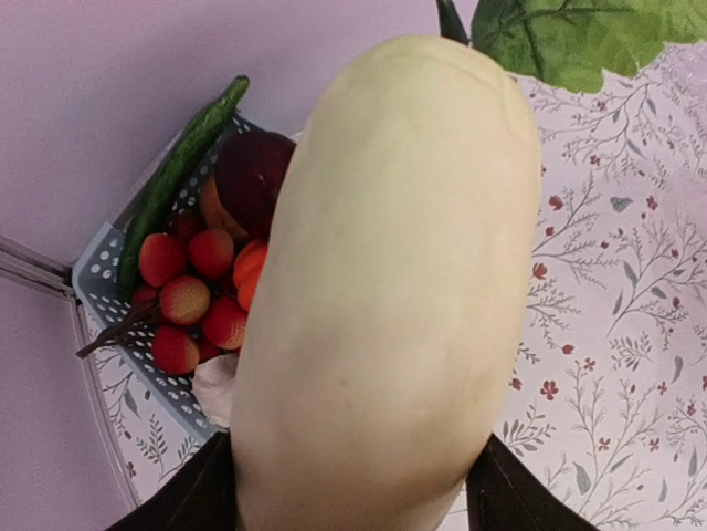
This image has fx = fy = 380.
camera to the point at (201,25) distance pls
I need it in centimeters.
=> 23.8 cm from the camera.
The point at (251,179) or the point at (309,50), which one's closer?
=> That would be the point at (251,179).
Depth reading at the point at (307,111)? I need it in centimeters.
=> Roughly 37.7 cm.
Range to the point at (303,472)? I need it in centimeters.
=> Looks like 7.0 cm.
